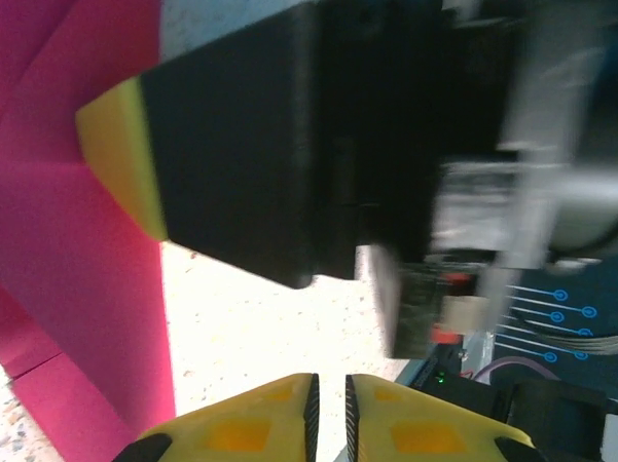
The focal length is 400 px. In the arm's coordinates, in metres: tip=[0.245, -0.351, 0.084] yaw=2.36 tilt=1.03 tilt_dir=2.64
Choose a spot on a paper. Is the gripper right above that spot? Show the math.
Paper: pixel (80, 287)
Spot straight below the gripper: (148, 322)
Gap right in the image ≈ -0.020 m
Gap up in the image ≈ 0.018 m
Image right, in the arm's axes = (cos(yaw), sin(yaw)) = (cos(2.36), sin(2.36)) = (-0.710, 0.704)
Image up, in the arm's axes = (-sin(yaw), cos(yaw)) = (-0.704, -0.710)
Move = gap right * image right + gap up * image up = -0.020 * (-0.710, 0.704) + 0.018 * (-0.704, -0.710) = (0.002, -0.027) m
New position = tip + move = (0.245, -0.351) + (0.002, -0.027) = (0.247, -0.378) m
Length of the move = sqrt(0.002^2 + (-0.027)^2) = 0.027 m
Lined up (within 0.02 m)? 0.027 >= 0.02, so no
